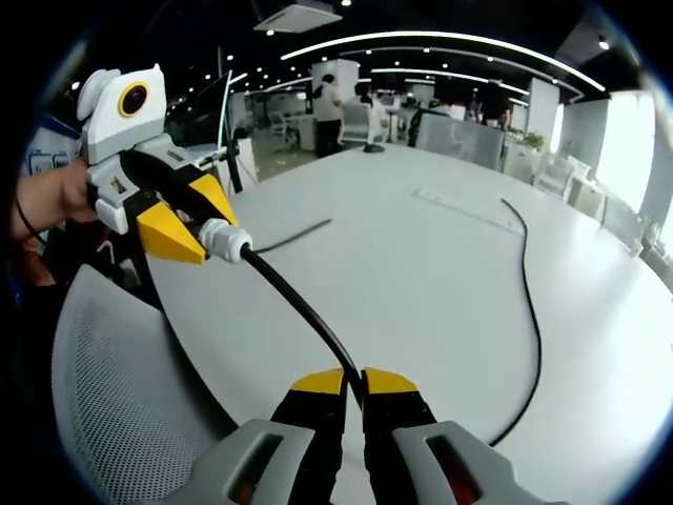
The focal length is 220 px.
For the spot at pixel x=218, y=143 and the spot at pixel x=470, y=369, whose distance to the camera is larger?
Answer:
spot at pixel x=218, y=143
Distance of the spot at pixel x=485, y=121 from the lens in inches? No need to be exact.
Answer:
81
What's the z-distance of the spot at pixel x=395, y=319 from the camera in inches? No need to be exact.
Answer:
10
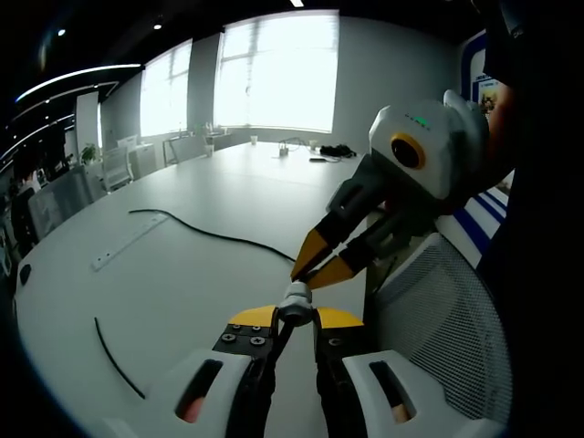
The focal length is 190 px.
For the spot at pixel x=207, y=127 and the spot at pixel x=276, y=266, whose distance to the camera is larger?
Answer:
spot at pixel x=207, y=127
Distance of the spot at pixel x=266, y=143 from the lens in inches? No need to be exact.
Answer:
74
What's the z-distance of the spot at pixel x=199, y=202 from the camera in inches? No need to be exact.
Answer:
24
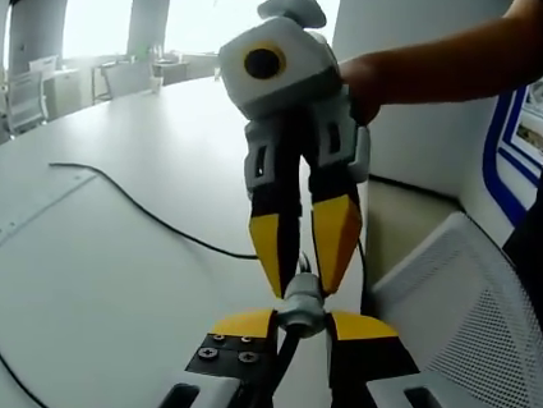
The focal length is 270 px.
For the spot at pixel x=235, y=241 and the spot at pixel x=413, y=160, whose distance to the camera is larger?
Answer:
spot at pixel x=413, y=160
Distance of the spot at pixel x=137, y=326 from the lens in inches? No need to be exact.
Answer:
10
What's the z-distance of the spot at pixel x=95, y=274 from the camera in inches? No need to be exact.
Answer:
12
